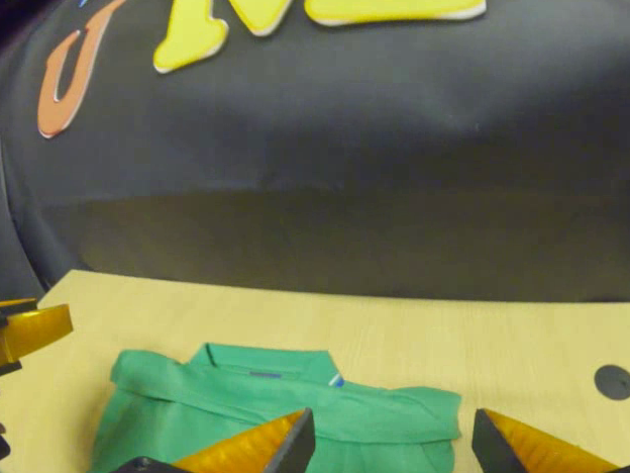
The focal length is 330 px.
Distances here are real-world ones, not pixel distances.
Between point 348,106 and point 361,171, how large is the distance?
0.227ft

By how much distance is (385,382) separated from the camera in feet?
0.936

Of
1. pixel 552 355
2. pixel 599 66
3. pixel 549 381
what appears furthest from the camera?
pixel 552 355

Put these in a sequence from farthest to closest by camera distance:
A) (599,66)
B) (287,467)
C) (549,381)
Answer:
(549,381)
(599,66)
(287,467)

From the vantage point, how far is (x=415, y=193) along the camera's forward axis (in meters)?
0.289

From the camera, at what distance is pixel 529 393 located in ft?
0.747

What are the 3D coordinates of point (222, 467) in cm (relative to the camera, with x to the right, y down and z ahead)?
(-4.0, 8.7, 8.3)

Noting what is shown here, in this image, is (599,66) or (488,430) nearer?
(488,430)

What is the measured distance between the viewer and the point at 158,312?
1.467 feet

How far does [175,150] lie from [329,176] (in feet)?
0.622

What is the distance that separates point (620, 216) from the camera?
0.225 metres

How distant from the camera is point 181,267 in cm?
47.3

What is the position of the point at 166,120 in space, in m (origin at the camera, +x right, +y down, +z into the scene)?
(-0.180, -0.153, 0.325)

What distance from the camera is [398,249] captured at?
0.343 m

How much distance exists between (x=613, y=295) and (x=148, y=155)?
25.52 inches

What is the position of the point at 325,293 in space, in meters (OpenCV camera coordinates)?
(0.013, 0.087, 0.431)

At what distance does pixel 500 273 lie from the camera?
1.076 feet

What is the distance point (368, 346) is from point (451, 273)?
0.137 m

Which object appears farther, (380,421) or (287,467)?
(380,421)

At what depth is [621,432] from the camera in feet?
0.463

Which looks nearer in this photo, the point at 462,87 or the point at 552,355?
the point at 462,87

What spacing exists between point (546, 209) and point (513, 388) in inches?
8.23

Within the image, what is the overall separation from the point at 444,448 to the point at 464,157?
0.950ft
